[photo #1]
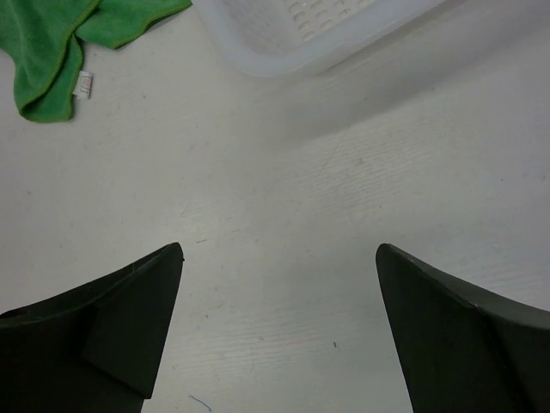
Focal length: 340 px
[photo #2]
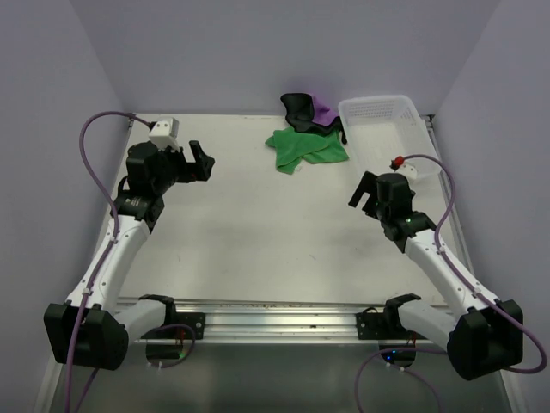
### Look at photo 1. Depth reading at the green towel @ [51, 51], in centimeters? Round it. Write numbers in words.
Thirty-two centimetres

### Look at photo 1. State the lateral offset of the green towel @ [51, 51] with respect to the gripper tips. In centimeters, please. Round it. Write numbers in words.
Left twenty-two centimetres

